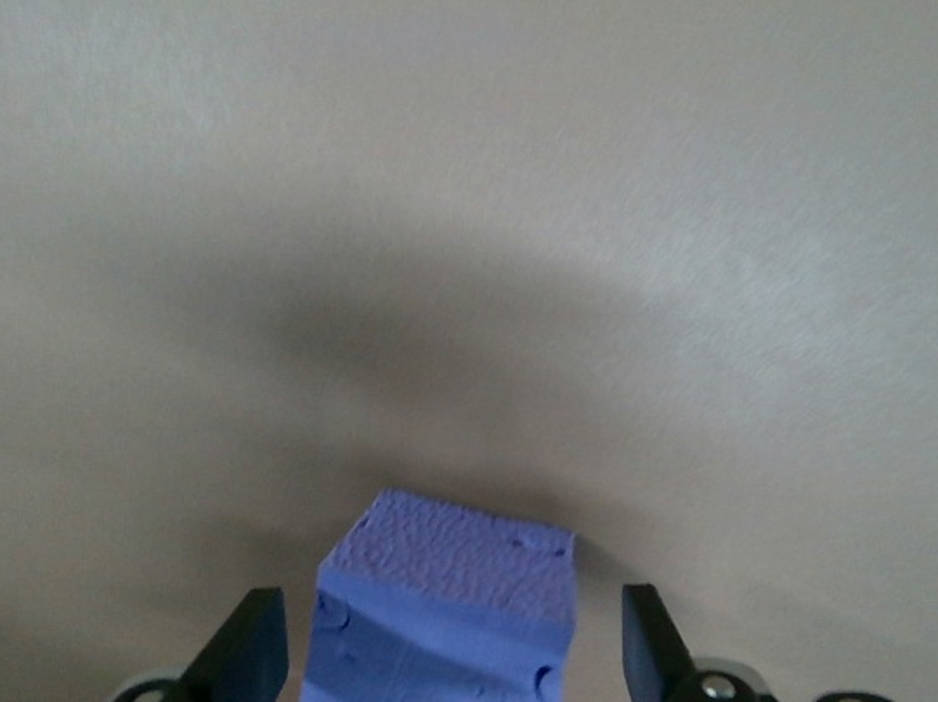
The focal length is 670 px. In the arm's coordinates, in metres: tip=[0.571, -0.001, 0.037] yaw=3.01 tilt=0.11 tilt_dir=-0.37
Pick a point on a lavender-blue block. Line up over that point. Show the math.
Lavender-blue block: at (446, 602)
Where the gripper would land: (454, 602)
Error right in the picture ≈ 0.001 m
Error up in the picture ≈ 0.007 m
Picture right, in the arm's axes = (cos(yaw), sin(yaw)) = (cos(3.01), sin(3.01)) = (-0.991, 0.131)
Picture up, in the arm's axes = (-sin(yaw), cos(yaw)) = (-0.131, -0.991)
Move = error right × picture right + error up × picture up = 0.001 × (-0.991, 0.131) + 0.007 × (-0.131, -0.991) = (-0.002, -0.007) m
Target = tip + move = (0.571, -0.001) + (-0.002, -0.007) = (0.569, -0.008) m
Length of the move = √((-0.002)² + (-0.007)²) = 0.007 m
Lined up before moving (within 0.02 m)? 0.007 < 0.02, so yes
